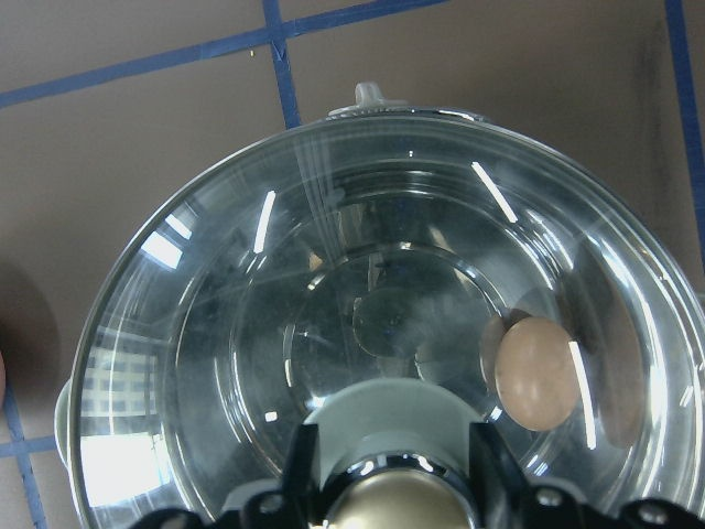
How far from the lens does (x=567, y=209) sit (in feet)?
0.672

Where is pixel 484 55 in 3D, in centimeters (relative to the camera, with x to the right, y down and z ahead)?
(7.7, -12.7, 31.5)

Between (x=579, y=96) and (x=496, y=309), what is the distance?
14.3 centimetres

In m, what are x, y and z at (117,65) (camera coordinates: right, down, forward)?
(-0.158, -0.128, 0.332)

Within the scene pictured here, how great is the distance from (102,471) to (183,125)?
0.713ft

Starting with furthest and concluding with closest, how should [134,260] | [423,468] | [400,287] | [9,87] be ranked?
[9,87], [400,287], [134,260], [423,468]

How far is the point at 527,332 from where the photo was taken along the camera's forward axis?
262 millimetres

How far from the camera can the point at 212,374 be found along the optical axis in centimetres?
25.4

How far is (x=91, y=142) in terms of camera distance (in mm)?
338

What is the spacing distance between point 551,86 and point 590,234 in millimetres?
149

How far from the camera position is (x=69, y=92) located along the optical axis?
336mm

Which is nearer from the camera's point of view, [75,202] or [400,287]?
[400,287]

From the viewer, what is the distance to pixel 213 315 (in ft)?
0.810

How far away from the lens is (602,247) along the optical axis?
0.667ft

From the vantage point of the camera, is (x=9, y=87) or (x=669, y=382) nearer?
(x=669, y=382)

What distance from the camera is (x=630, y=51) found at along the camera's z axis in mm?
309

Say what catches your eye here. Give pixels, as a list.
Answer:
- glass (538, 374)

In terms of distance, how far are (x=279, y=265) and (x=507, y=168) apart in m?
0.127
